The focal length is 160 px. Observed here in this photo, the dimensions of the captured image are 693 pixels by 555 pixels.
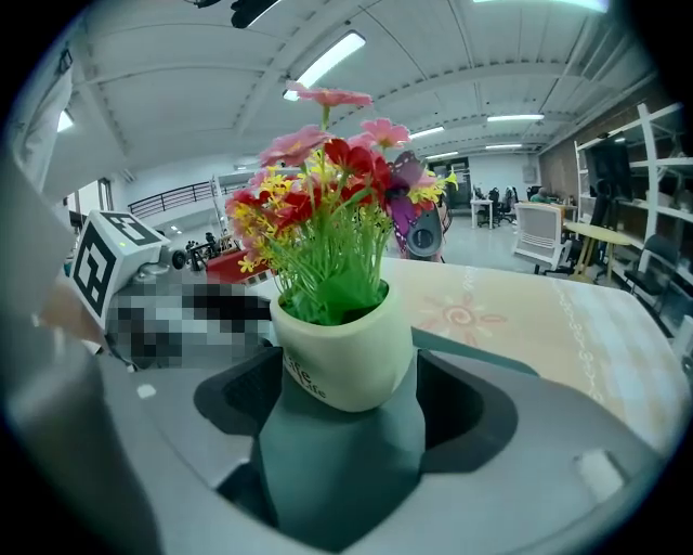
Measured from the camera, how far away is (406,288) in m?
0.278

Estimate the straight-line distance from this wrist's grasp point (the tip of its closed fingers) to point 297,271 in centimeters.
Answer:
6.0

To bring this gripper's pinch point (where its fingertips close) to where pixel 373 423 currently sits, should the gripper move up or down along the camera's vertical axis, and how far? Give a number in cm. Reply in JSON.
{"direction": "down", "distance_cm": 5.7}

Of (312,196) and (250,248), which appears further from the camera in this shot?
(250,248)

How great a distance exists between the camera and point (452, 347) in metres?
0.132

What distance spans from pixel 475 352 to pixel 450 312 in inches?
3.22

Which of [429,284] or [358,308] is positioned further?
[429,284]

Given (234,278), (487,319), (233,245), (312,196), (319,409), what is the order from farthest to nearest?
(233,245) → (234,278) → (487,319) → (319,409) → (312,196)

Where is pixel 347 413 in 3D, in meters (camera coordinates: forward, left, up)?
(0.105, 0.000, -0.111)

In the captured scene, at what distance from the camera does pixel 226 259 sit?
58.86 inches

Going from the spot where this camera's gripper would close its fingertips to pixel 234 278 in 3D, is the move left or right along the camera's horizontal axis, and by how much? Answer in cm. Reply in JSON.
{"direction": "left", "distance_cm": 121.2}

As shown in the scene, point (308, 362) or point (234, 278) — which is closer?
point (308, 362)

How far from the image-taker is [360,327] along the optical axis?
9.1 cm

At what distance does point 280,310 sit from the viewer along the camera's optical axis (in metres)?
0.119

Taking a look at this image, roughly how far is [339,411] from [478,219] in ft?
20.086

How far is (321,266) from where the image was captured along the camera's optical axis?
10.0 cm

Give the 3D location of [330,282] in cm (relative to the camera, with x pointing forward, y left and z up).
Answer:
(9.9, 1.0, -0.6)

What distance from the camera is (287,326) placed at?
105 mm

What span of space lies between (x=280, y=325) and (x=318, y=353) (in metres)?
0.037

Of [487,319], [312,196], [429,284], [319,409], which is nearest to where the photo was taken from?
[312,196]

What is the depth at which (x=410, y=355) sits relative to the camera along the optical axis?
0.415 ft

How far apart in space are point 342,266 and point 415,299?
185mm

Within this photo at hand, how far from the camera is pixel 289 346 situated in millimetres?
108

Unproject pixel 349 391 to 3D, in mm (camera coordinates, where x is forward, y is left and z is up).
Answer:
(97, -1, -81)

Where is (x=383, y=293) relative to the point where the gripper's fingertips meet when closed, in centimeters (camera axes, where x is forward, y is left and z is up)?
(0.8, -3.3, 3.8)

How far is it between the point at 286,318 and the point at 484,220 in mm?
5983

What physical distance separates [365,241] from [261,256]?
0.084 meters
